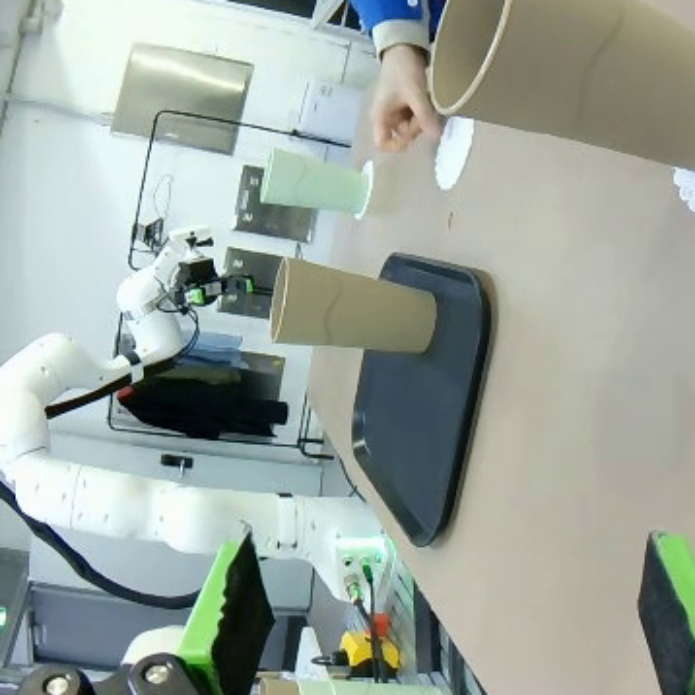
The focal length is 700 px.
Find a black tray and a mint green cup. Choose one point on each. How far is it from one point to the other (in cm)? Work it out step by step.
Black tray: pixel (416, 406), depth ~ 73.0 cm
Mint green cup: pixel (311, 183), depth ~ 103.4 cm
Gap across the image ~ 36.1 cm
Depth gap = 103.4 - 73.0 = 30.4 cm
Straight-line distance = sqrt(gap across the image**2 + depth gap**2) = sqrt(36.1**2 + 30.4**2) = 47.2 cm
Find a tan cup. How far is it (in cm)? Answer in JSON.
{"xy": [544, 49], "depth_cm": 26.1}
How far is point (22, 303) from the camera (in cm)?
377.5
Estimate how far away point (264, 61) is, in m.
4.114
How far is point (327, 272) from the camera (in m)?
0.670
